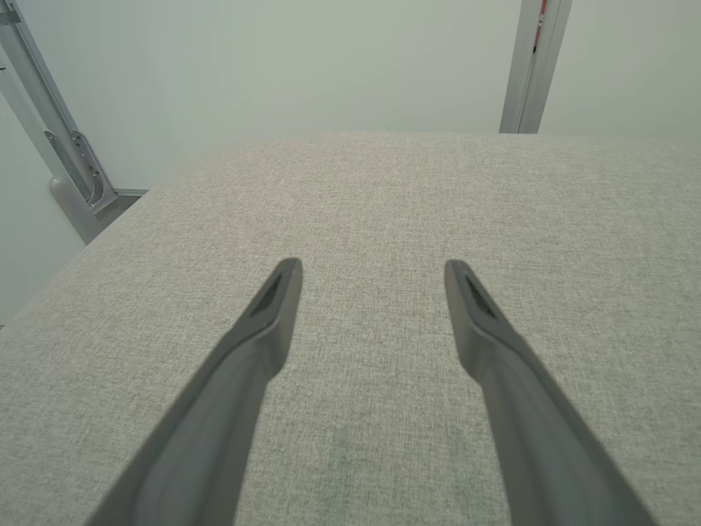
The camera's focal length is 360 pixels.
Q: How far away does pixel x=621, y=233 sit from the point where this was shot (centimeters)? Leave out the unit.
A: 22.6
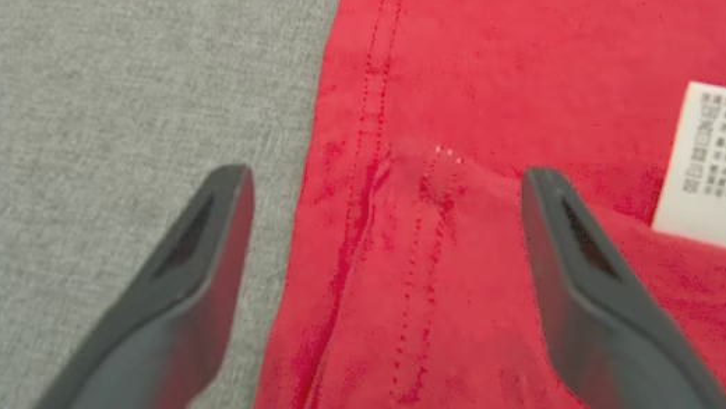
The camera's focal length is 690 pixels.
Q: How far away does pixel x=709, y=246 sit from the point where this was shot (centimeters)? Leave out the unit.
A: 14.0
